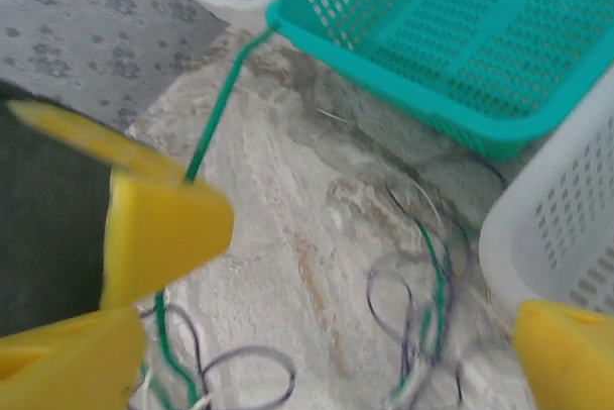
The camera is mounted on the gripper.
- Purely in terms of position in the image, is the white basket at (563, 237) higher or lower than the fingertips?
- higher
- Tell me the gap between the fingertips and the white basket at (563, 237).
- 8.0 in
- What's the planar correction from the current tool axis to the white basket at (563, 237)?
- 5.7 in right and 2.6 in down
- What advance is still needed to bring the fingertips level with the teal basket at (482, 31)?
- 13.0 in
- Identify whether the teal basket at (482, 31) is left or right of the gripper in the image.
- right
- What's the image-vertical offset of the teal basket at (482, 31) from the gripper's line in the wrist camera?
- 1.3 in up
